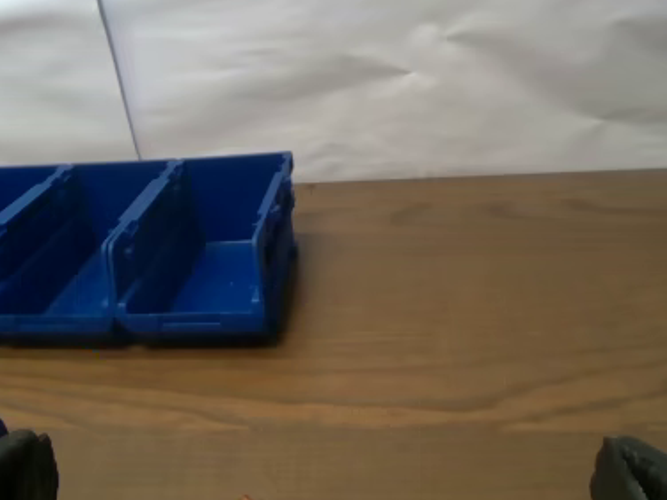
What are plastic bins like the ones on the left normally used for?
sorting and storing small parts

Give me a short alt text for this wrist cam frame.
Blue plastic bins on a wooden table

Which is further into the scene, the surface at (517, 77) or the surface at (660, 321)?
the surface at (517, 77)

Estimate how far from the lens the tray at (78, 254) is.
49.1 centimeters

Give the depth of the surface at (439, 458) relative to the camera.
29.9 centimeters

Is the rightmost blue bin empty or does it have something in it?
The rightmost blue bin looks empty.

